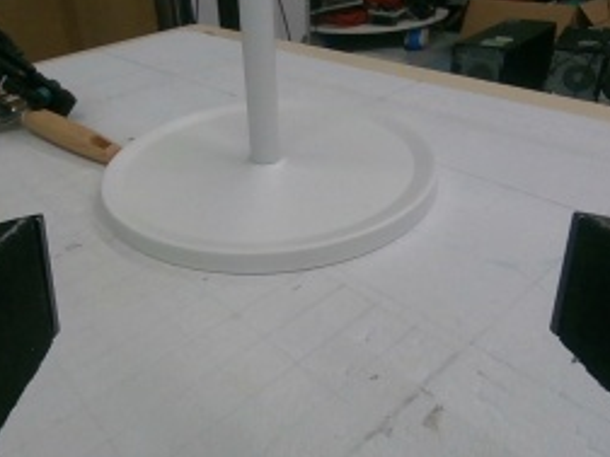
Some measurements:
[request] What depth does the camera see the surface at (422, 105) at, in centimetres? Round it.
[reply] ~44 centimetres.
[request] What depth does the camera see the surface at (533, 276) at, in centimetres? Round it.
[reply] ~25 centimetres.
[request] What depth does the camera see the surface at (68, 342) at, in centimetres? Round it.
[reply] ~22 centimetres.
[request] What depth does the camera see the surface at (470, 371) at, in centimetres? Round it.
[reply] ~20 centimetres.
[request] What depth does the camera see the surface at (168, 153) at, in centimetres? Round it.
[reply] ~35 centimetres.
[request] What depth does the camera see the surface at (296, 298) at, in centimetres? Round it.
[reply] ~24 centimetres.
